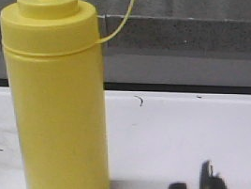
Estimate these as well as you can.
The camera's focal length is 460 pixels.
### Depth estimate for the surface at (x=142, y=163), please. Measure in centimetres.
I'd estimate 43.7 centimetres.

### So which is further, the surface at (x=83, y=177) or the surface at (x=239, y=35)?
The surface at (x=239, y=35) is the more distant one.

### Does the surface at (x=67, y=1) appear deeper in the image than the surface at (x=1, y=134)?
No

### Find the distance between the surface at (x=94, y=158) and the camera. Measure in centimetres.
34.6 centimetres.

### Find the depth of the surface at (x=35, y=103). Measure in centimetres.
Maybe 31.0 centimetres.

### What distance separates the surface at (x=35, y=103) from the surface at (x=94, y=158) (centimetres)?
About 6.4 centimetres, straight-line.

